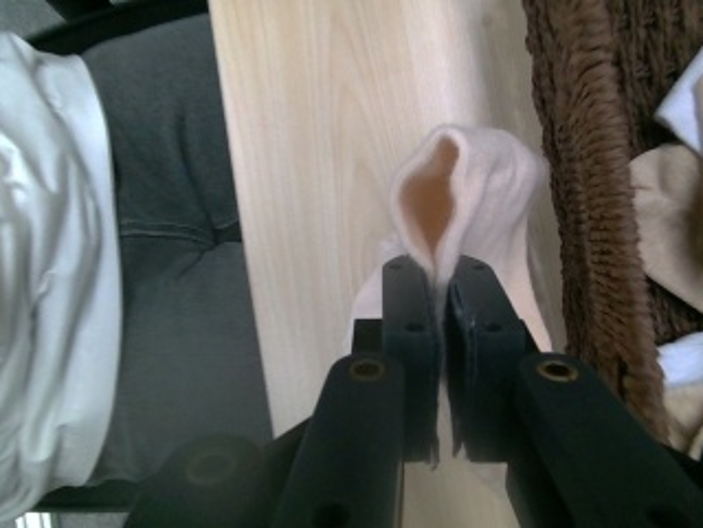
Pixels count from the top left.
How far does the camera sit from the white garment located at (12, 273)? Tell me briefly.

The range from the camera to the white garment located at (12, 273) is 29.4 cm.

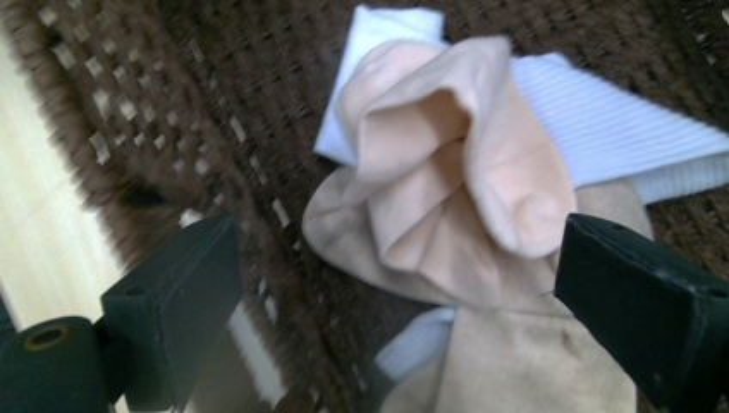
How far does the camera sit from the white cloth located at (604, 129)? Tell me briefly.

The range from the camera to the white cloth located at (604, 129) is 16.8 cm.

